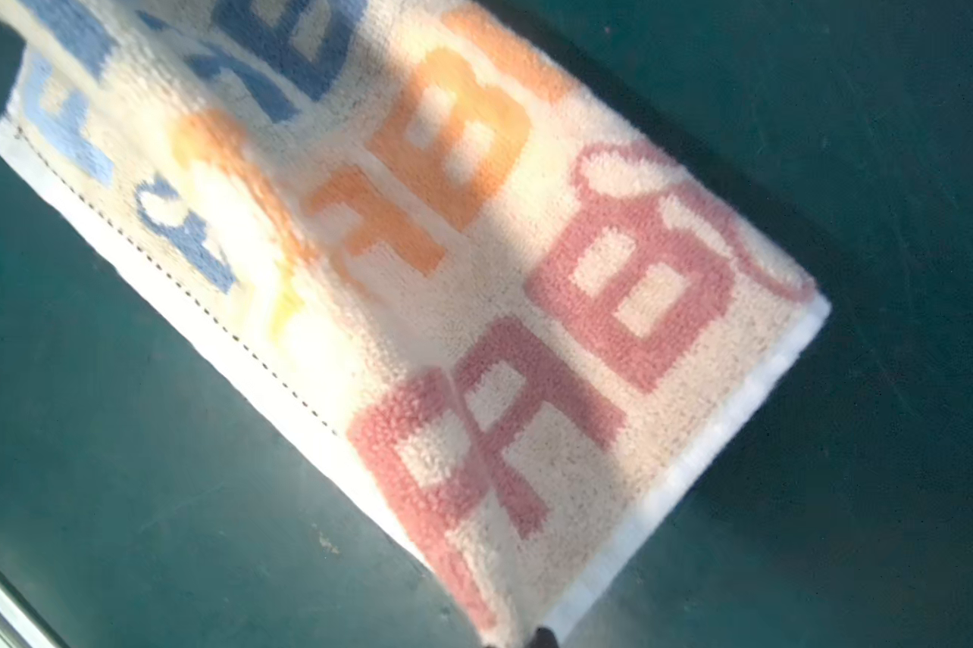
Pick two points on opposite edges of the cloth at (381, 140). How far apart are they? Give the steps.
True size ≈ 13.4 cm
Opposite edges: (186, 335), (499, 23)
Apparent size = √((499 − 186)² + (335 − 23)²) = 442 px
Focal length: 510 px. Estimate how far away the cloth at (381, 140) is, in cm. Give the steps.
Depth = focal length × true size / apparent size = 510 × 13.4 / 442 = 15.5 cm
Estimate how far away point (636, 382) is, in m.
0.138
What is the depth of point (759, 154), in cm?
14.0
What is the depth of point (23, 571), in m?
0.225
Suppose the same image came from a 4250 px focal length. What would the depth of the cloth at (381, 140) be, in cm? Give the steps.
Depth = focal length × true size / apparent size = 4250 × 13.4 / 442 = 128.8 cm
